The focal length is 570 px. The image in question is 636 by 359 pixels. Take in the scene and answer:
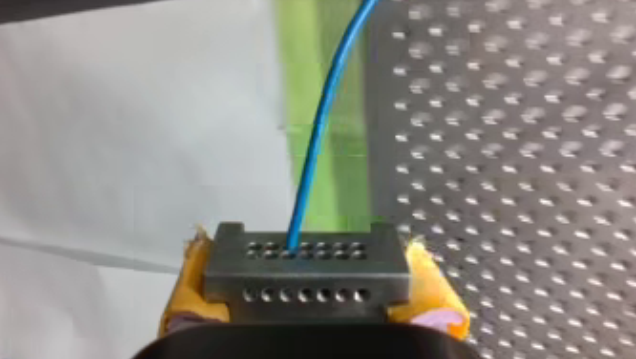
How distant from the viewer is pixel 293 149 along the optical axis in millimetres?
368

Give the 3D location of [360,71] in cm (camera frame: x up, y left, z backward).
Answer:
(6.3, -2.4, -33.7)

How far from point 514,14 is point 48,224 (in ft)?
1.263

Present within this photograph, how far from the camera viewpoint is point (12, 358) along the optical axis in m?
0.554

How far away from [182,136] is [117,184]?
0.247 feet

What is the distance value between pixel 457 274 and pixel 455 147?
0.279ft

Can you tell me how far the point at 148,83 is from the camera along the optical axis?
0.383 meters

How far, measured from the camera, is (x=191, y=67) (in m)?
0.370

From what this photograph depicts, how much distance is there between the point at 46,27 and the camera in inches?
15.32

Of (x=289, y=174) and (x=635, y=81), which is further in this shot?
(x=289, y=174)

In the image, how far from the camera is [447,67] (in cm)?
32.3

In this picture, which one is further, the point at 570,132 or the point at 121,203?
the point at 121,203

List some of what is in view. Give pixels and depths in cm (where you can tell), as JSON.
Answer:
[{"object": "perforated table", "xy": [556, 132], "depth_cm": 31.9}, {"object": "grey connector", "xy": [302, 262]}, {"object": "blue cable", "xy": [321, 119]}]

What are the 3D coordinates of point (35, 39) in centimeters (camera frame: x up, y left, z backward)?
(9.8, 19.6, -39.6)

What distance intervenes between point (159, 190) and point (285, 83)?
0.434ft

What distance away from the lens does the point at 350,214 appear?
0.373 m

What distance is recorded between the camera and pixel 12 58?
1.340ft

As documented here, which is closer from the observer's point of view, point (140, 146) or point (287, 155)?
point (287, 155)
